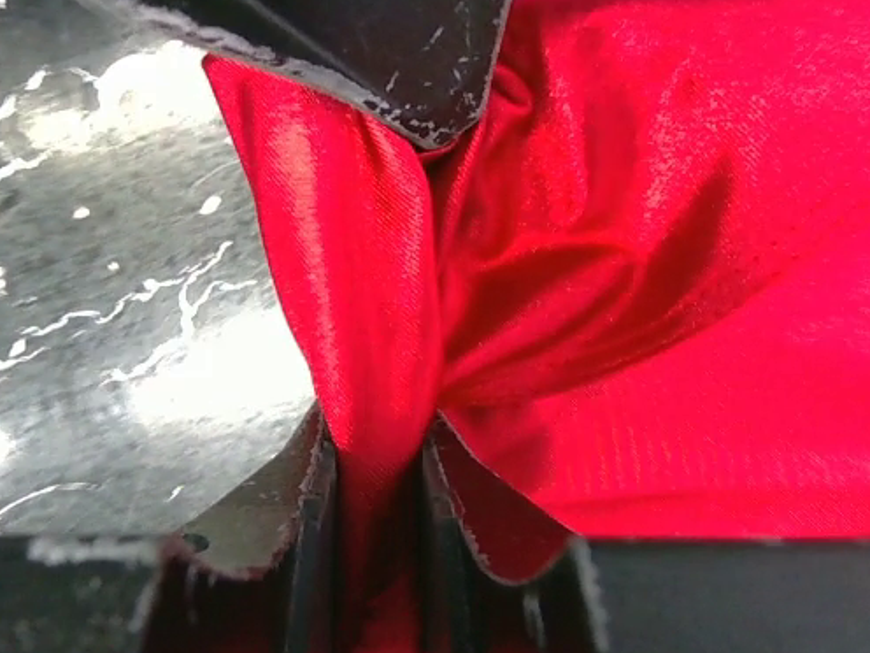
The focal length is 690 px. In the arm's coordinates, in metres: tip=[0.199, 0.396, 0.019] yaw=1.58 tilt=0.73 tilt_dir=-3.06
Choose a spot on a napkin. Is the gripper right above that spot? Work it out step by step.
Napkin: at (697, 251)
Going straight down, the gripper lands at: (379, 418)
Gap right in the picture ≈ 0.063 m
Gap up in the picture ≈ 0.035 m
Picture right, in the arm's axes = (cos(yaw), sin(yaw)) = (cos(1.58), sin(1.58)) = (-0.009, 1.000)
Picture up, in the arm's axes = (-sin(yaw), cos(yaw)) = (-1.000, -0.009)
Move = gap right · picture right + gap up · picture up = 0.063 · (-0.009, 1.000) + 0.035 · (-1.000, -0.009) = (-0.036, 0.063) m
New position = tip + move = (0.199, 0.396) + (-0.036, 0.063) = (0.163, 0.459) m
Length of the move = √((-0.036)² + 0.063²) = 0.073 m
Lined up (within 0.02 m)? 0.073 ≥ 0.02, so no
